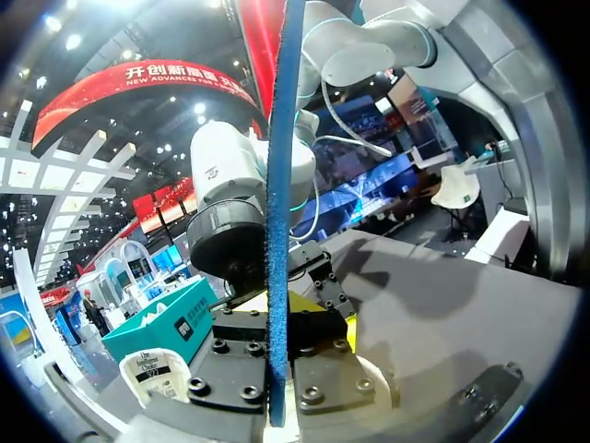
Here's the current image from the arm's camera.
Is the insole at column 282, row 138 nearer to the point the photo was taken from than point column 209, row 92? yes
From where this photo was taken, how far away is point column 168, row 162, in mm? 5706 mm
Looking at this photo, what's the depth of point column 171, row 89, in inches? 127.9 in
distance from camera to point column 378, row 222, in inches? 114.9 in
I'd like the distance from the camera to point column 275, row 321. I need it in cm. 6.3 cm
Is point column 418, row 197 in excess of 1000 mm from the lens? yes
